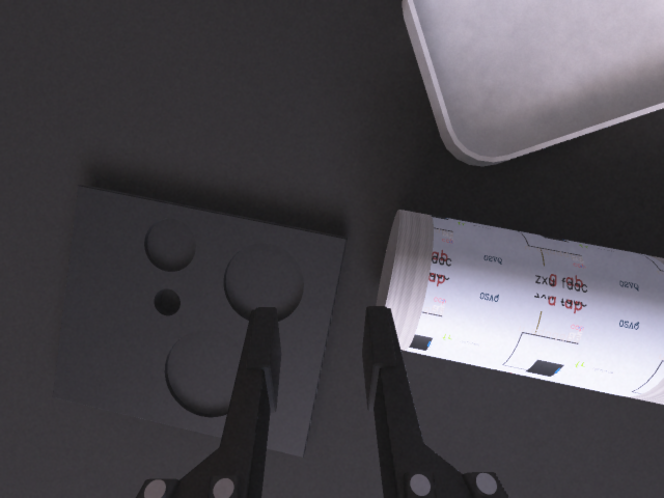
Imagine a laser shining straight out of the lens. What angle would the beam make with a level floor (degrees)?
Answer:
83
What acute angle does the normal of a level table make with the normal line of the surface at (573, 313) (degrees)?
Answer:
8
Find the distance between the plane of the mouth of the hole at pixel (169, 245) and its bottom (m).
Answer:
0.003
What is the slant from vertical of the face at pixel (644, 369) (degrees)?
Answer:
68
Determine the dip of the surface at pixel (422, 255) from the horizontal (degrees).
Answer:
29
